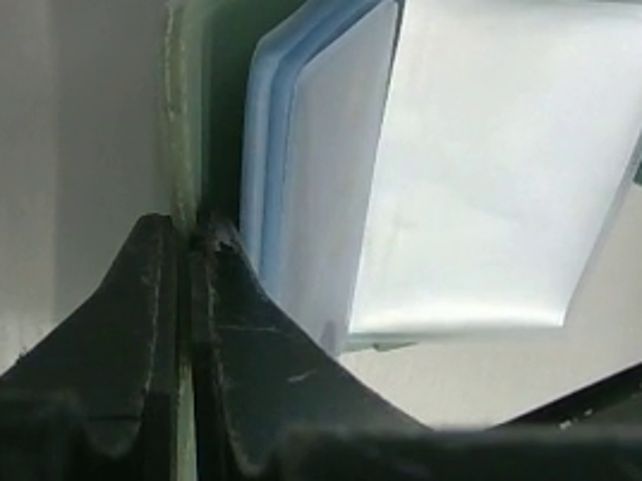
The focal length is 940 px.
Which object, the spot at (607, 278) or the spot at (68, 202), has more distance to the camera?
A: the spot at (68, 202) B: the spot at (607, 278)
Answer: B
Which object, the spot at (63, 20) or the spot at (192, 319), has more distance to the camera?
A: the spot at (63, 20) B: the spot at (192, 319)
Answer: A
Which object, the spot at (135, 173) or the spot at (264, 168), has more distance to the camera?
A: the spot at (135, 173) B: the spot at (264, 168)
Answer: A
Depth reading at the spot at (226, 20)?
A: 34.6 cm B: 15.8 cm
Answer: B
